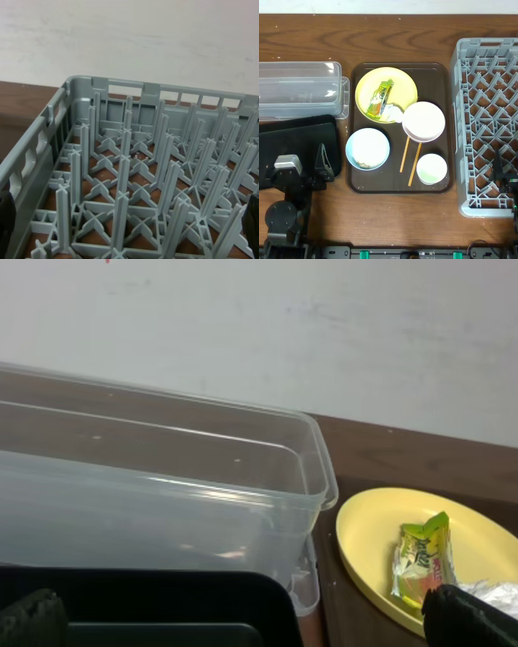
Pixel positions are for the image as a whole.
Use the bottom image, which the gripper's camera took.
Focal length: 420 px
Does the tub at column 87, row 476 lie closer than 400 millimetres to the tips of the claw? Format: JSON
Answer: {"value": true}
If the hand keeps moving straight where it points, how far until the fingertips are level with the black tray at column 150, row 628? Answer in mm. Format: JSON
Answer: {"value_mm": 123}
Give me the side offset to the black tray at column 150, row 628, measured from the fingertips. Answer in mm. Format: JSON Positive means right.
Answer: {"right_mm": -59}
